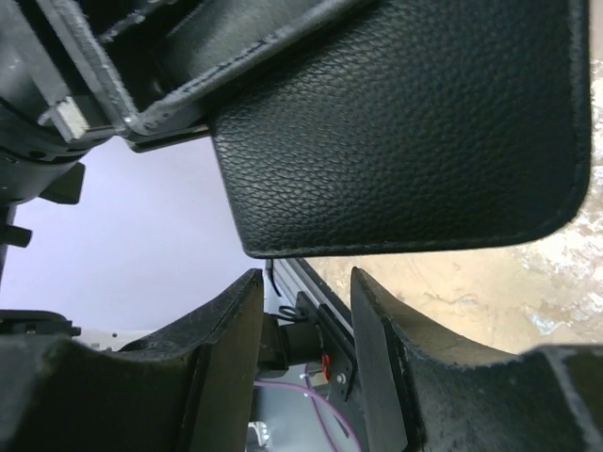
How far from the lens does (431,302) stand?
368mm

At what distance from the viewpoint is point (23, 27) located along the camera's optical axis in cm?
9.7

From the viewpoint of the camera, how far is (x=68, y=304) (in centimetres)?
68.5

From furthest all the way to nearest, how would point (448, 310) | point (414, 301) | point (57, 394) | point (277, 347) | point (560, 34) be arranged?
point (277, 347), point (414, 301), point (448, 310), point (560, 34), point (57, 394)

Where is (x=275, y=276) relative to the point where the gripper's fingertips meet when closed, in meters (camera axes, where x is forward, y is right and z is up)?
(0.643, -0.070, -0.077)

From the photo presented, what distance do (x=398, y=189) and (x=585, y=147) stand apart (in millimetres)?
40

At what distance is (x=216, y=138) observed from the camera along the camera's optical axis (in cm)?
11.4

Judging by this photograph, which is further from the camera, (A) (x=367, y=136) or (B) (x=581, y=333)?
(B) (x=581, y=333)

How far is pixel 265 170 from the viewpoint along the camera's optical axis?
11.0 centimetres

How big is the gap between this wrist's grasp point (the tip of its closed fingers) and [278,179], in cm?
5.3

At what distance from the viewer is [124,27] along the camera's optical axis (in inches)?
3.66

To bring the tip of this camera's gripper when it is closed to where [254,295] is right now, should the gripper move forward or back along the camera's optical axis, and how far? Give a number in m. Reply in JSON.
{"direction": "back", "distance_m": 0.027}

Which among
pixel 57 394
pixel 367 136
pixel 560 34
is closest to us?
pixel 57 394

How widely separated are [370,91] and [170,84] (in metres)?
0.056

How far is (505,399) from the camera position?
38mm

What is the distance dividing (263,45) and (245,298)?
0.221ft

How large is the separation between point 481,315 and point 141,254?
2.028ft

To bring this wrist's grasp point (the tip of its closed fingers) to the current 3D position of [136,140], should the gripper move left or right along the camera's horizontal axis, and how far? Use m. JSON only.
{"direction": "left", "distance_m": 0.050}

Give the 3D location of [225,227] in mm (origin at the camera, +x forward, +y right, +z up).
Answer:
(765, -172, 9)

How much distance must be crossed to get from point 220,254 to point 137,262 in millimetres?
163

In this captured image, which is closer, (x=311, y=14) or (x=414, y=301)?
(x=311, y=14)

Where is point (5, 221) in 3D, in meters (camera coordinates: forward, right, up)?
(0.184, -0.153, 0.005)

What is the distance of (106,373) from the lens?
0.134ft

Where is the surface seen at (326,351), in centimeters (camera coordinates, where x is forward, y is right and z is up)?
(56.0, 2.6, -18.1)

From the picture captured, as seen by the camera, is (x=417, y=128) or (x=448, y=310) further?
(x=448, y=310)

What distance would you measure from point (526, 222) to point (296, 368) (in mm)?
641

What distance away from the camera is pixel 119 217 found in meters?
0.670
